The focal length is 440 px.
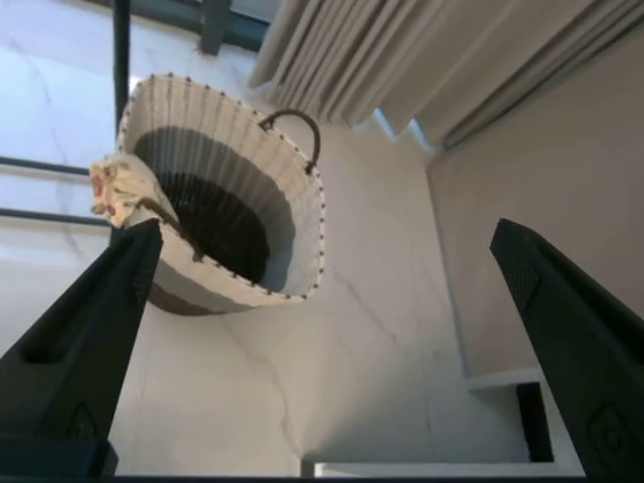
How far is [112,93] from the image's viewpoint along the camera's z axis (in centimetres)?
133.2

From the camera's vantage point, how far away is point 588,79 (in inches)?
52.33

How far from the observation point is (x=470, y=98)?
1645mm

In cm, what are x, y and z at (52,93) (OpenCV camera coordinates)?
(-81.3, -45.0, 124.5)

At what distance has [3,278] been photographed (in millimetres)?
1020

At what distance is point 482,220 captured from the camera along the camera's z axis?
5.177 ft

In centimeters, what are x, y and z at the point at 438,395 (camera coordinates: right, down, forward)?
(39.7, 52.8, 150.8)

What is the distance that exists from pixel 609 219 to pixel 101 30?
166.9cm

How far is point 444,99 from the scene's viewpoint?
1.69 m

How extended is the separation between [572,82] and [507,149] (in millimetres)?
268

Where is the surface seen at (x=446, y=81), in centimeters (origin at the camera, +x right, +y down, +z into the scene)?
(44.2, -57.2, 157.0)

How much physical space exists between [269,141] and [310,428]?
2.731 ft

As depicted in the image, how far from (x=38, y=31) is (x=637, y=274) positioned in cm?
186.2

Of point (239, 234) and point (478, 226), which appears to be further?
point (478, 226)

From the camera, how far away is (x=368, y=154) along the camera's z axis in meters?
1.79

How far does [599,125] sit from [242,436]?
4.378 ft

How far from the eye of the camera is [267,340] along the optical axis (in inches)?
51.32

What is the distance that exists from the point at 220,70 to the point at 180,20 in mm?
218

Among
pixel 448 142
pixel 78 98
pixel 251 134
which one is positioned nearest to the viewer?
pixel 251 134

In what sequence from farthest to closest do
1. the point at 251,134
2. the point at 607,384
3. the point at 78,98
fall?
the point at 78,98, the point at 251,134, the point at 607,384

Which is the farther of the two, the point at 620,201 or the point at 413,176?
the point at 413,176

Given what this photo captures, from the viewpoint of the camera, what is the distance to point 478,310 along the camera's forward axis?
1.54m
